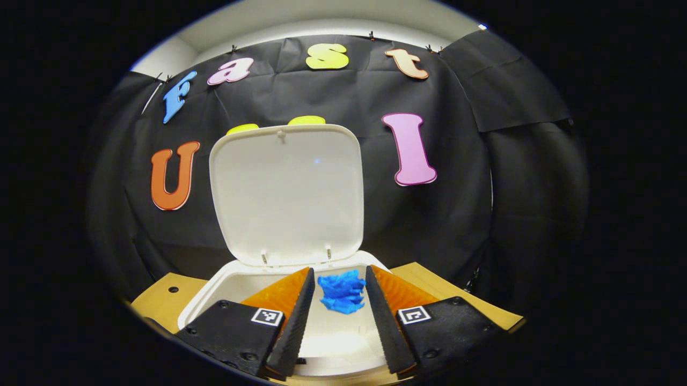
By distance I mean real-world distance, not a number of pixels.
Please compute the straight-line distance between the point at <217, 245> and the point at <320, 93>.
699 mm
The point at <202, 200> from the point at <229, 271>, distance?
429 mm
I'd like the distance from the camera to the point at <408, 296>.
84 mm
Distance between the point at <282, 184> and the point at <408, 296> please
172 mm
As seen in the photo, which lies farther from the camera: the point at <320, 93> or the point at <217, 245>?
the point at <320, 93>
